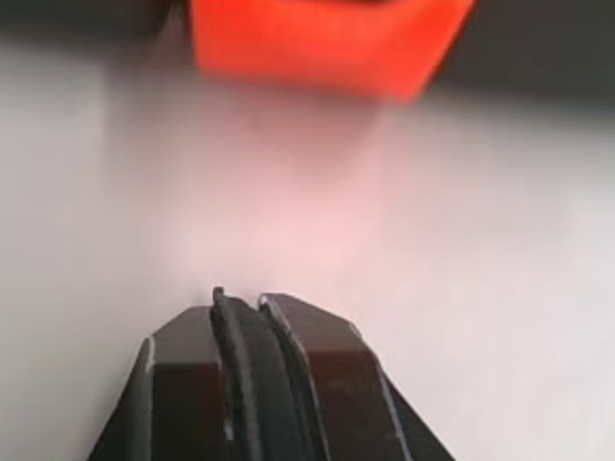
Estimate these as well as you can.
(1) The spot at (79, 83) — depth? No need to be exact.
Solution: 11 cm
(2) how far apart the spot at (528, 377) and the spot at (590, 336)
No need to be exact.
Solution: 1 cm
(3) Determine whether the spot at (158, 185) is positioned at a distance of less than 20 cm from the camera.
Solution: yep
